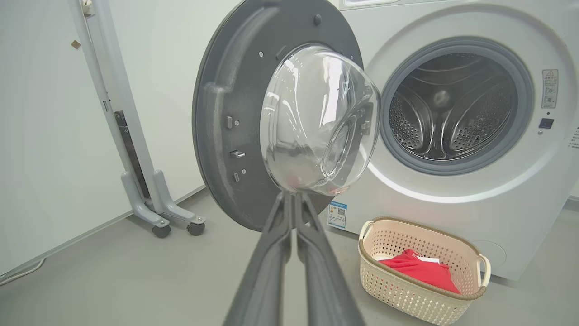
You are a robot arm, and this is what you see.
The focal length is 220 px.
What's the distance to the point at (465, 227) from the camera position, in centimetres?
The point at (465, 227) sits about 61.0 cm away.
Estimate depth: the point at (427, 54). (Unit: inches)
19.8 in from the camera.
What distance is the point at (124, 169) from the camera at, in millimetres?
Somewhere near 803 mm.
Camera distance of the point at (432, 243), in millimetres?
The camera is 624 mm from the point at (432, 243).
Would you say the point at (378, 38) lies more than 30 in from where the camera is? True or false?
false
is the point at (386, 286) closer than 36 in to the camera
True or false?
true
